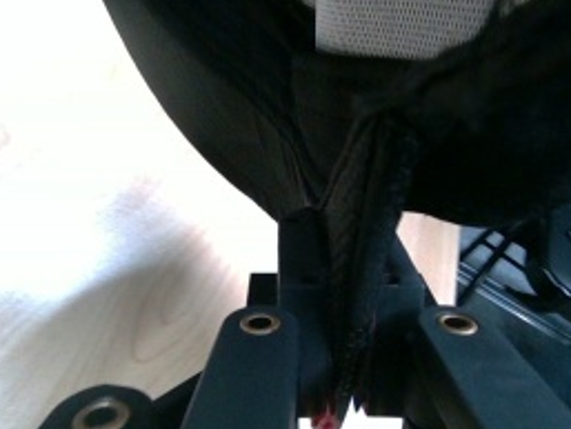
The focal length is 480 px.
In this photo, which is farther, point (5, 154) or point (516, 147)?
point (5, 154)

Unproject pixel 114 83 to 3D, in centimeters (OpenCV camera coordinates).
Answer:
(-17.1, -13.1, 48.3)

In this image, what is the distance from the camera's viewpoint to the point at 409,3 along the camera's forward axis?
6.8 cm

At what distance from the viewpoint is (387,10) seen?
0.232ft

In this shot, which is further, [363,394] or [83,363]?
[83,363]

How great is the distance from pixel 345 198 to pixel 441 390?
0.101ft

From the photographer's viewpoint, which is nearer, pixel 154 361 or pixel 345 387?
pixel 345 387

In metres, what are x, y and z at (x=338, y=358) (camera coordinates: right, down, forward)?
(0.009, 0.024, 0.080)

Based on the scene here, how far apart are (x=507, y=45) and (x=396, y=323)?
0.148 feet

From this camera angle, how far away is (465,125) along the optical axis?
0.07 metres

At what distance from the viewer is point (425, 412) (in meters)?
0.08

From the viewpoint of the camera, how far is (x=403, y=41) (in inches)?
2.81

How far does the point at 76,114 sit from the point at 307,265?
1.177 ft

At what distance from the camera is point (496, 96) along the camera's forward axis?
0.06 meters

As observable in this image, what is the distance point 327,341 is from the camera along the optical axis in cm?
8.2

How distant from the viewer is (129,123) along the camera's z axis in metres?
0.46

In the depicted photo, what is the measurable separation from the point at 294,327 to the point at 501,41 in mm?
49

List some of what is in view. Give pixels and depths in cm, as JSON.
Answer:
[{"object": "cap", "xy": [476, 121], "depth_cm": 6.5}]
